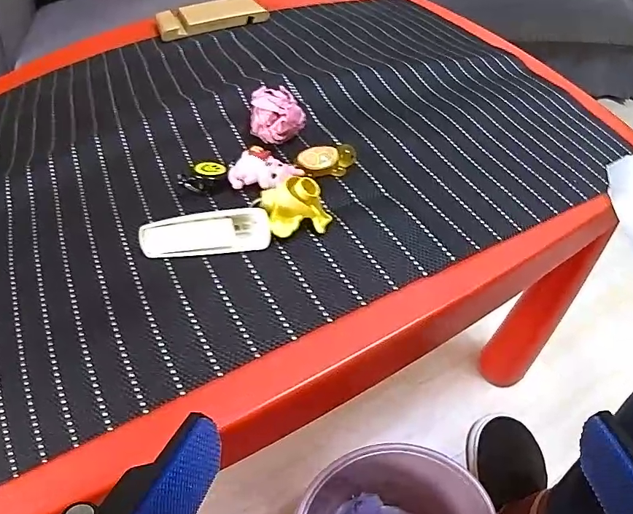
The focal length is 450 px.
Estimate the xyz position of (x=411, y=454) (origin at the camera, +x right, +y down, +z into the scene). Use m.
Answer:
(0.096, 0.208, 0.433)

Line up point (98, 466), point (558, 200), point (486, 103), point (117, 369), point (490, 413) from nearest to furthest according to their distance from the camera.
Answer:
point (98, 466)
point (117, 369)
point (558, 200)
point (486, 103)
point (490, 413)

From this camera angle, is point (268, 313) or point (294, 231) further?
point (294, 231)

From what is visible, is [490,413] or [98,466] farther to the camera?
[490,413]

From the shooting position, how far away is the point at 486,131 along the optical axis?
1.117 feet

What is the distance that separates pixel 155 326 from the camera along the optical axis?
8.52 inches

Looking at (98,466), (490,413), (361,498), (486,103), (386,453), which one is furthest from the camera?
(490,413)

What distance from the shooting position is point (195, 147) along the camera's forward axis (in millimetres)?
311

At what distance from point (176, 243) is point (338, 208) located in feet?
0.33

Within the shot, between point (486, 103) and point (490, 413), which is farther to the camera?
point (490, 413)

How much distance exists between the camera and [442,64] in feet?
1.35

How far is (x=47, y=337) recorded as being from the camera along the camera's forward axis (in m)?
0.21

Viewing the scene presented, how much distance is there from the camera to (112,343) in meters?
0.21

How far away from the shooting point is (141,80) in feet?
1.27

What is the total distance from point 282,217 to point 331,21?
351mm

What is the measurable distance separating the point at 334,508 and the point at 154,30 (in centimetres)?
64.1

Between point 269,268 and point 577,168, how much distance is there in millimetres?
260

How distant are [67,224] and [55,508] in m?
0.17

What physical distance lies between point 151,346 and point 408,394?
0.55 m

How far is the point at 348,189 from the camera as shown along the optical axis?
286 millimetres

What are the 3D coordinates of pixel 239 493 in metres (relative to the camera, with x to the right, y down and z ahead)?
(-0.123, 0.333, 0.577)

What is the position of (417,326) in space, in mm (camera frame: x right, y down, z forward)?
(51, 36, 222)

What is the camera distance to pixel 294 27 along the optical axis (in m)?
0.47
